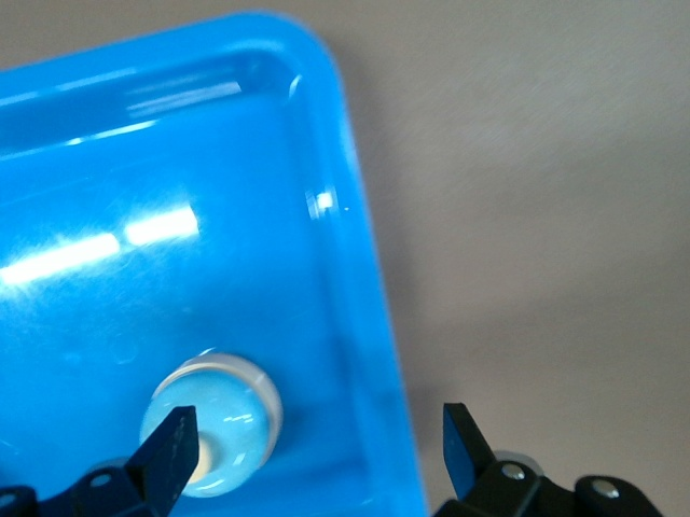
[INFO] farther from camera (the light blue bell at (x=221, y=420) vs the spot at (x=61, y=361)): spot at (x=61, y=361)
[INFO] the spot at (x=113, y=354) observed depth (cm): 21.7
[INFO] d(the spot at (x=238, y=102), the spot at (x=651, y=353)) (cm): 23.5
